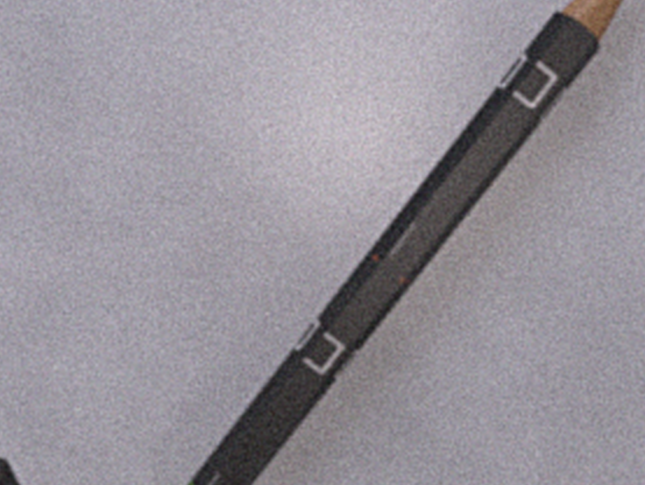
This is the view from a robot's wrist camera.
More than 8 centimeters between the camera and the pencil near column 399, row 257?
yes
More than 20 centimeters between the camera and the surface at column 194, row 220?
no
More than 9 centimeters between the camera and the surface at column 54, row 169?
yes
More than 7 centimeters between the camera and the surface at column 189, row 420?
yes
